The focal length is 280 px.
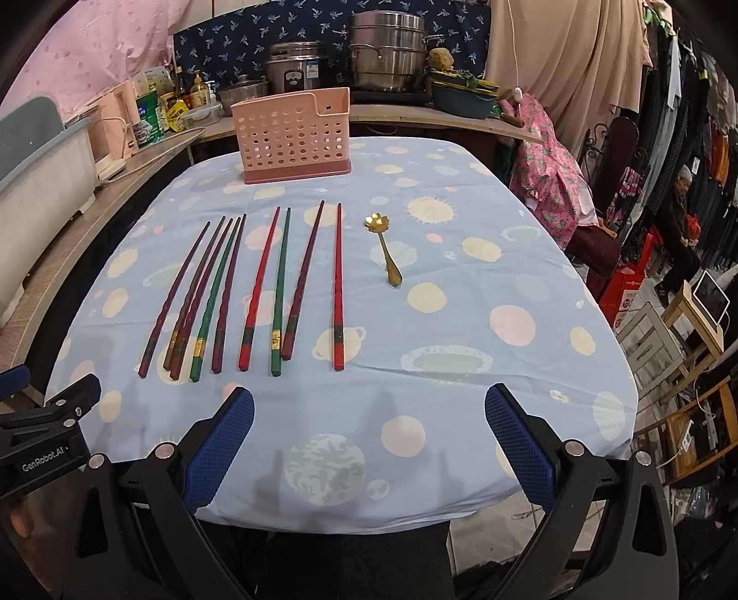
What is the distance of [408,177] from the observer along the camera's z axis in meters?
0.425

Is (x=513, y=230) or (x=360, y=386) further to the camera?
(x=513, y=230)

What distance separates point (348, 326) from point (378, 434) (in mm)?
94

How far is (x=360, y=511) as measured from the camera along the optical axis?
0.481ft

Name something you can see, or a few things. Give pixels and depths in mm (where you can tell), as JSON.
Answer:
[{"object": "rice cooker", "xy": [295, 69], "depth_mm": 715}, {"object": "small gold spoon", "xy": [384, 249], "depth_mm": 303}, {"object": "seated person", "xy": [681, 231]}, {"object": "pink perforated utensil holder", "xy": [293, 136], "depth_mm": 373}, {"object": "blue spotted tablecloth", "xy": [461, 333], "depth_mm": 233}]

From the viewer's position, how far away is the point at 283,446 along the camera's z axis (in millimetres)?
172

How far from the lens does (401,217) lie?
345mm

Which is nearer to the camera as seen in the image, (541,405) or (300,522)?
(300,522)

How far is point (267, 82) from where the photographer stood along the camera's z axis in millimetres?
747

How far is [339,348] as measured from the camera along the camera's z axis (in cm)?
22.1

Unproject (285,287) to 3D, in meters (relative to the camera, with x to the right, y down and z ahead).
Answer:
(-0.082, -0.022, 0.267)

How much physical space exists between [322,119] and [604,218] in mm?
1384

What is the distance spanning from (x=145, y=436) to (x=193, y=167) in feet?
2.054

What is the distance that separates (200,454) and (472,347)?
0.680ft

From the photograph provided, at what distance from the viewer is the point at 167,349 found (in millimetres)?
213

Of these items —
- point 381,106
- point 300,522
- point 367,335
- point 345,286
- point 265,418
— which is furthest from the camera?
point 381,106

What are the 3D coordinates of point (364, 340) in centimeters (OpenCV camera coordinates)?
(-0.5, 2.4, 22.9)

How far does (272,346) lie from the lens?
0.218m
